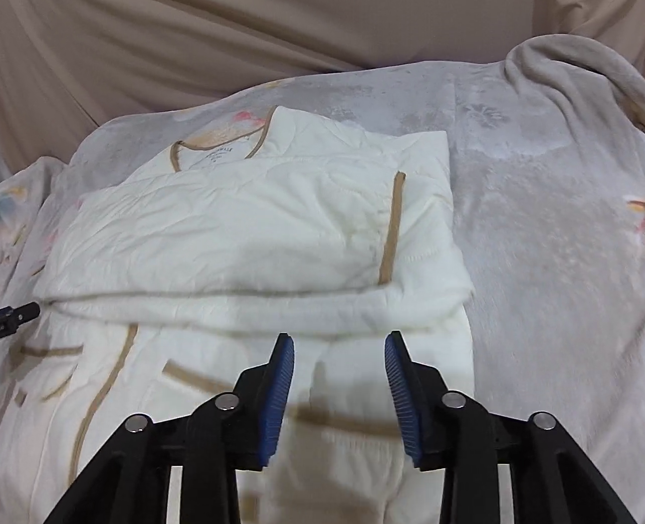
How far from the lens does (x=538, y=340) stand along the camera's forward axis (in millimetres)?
163

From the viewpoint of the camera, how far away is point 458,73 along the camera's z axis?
396 millimetres

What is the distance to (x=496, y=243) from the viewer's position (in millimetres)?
223

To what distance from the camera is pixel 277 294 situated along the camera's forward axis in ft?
0.633

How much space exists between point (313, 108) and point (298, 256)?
0.953ft

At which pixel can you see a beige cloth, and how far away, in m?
[247,13], 0.386 m

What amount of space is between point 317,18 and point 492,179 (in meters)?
0.396

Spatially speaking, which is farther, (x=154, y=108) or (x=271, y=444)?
(x=154, y=108)

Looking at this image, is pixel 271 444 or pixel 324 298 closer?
pixel 271 444

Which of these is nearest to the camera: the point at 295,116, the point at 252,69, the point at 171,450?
the point at 171,450

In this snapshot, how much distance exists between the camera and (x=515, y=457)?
5.7 cm

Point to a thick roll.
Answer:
(603, 80)

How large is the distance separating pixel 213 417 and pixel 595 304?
0.253 m

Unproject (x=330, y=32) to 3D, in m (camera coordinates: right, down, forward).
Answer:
(0.007, -0.394, 0.423)

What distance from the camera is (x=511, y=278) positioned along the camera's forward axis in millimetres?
200

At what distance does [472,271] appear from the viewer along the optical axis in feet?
0.698

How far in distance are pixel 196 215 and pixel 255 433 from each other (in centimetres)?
22.1

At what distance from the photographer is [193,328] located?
0.619 ft

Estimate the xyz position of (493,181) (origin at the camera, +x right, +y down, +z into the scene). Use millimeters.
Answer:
(169, -81, 265)
